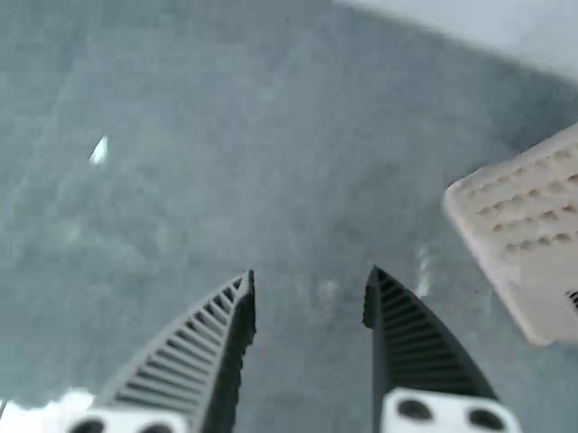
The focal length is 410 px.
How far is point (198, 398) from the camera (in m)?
0.079
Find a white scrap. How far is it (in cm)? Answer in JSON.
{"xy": [101, 151], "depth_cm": 26.0}
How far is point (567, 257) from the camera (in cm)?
24.4
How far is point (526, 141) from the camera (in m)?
0.323
